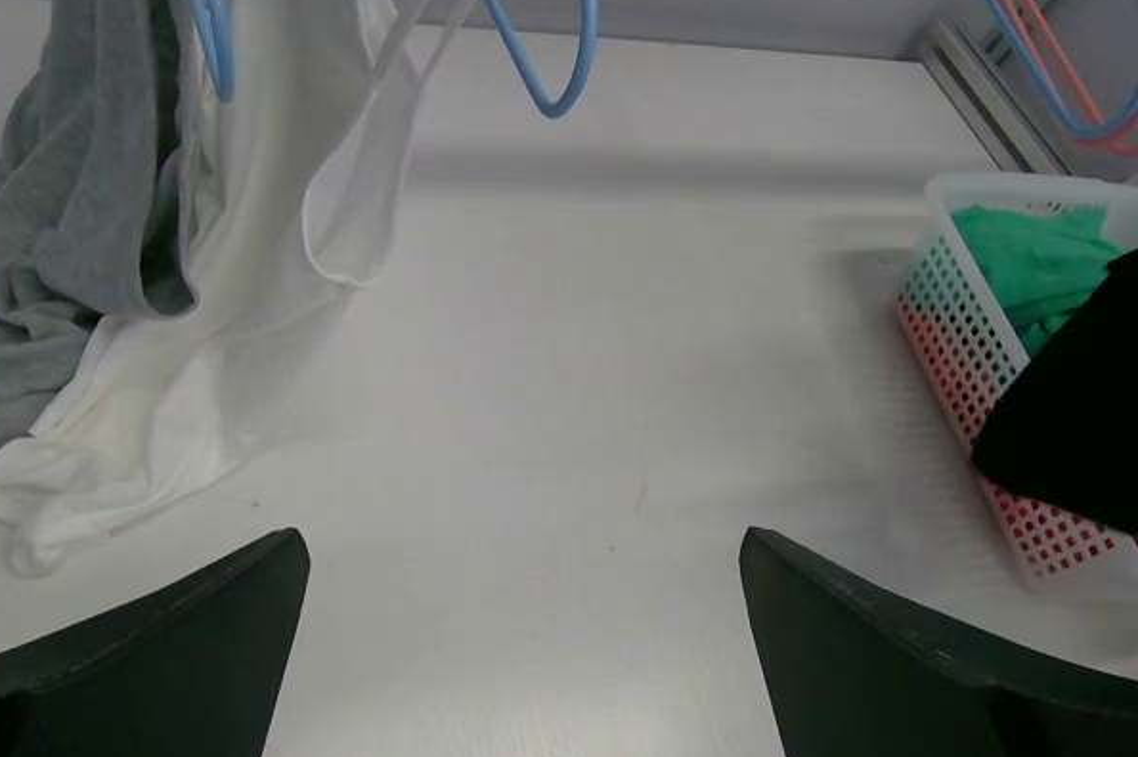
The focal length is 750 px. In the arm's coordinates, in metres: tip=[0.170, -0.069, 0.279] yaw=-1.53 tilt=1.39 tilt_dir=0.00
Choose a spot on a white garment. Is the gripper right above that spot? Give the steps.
White garment: pixel (293, 167)
Where the gripper would land: (411, 738)
Gap right in the image: about -0.074 m
Gap up in the image: about 0.179 m
Image right, in the arm's axes = (cos(yaw), sin(yaw)) = (cos(-1.53), sin(-1.53)) = (0.041, -0.999)
Image up, in the arm's axes = (-sin(yaw), cos(yaw)) = (0.999, 0.041)
Move = gap right * image right + gap up * image up = -0.074 * (0.041, -0.999) + 0.179 * (0.999, 0.041) = (0.176, 0.081) m
New position = tip + move = (0.170, -0.069) + (0.176, 0.081) = (0.346, 0.012) m
Distance to move = sqrt(0.176^2 + 0.081^2) = 0.194 m
Lined up (within 0.02 m)? 0.194 >= 0.02, so no
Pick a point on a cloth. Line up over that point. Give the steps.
Cloth: pixel (60, 243)
Where the gripper would land: (411, 738)
Gap right in the image: about -0.208 m
Gap up in the image: about 0.231 m
Image right, in the arm's axes = (cos(yaw), sin(yaw)) = (cos(-1.53), sin(-1.53)) = (0.041, -0.999)
Image up, in the arm's axes = (-sin(yaw), cos(yaw)) = (0.999, 0.041)
Move = gap right * image right + gap up * image up = -0.208 * (0.041, -0.999) + 0.231 * (0.999, 0.041) = (0.222, 0.217) m
New position = tip + move = (0.170, -0.069) + (0.222, 0.217) = (0.392, 0.148) m
Distance to move = sqrt(0.222^2 + 0.217^2) = 0.310 m
Lined up to begin with (within 0.02 m)? 0.310 >= 0.02, so no
